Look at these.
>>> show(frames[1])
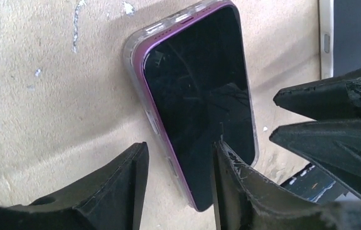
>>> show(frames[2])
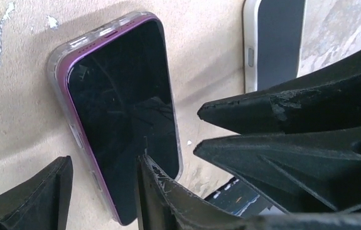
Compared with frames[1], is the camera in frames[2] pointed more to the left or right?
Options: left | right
right
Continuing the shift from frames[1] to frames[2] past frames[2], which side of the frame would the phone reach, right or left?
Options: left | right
left
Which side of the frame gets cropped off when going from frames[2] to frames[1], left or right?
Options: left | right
right
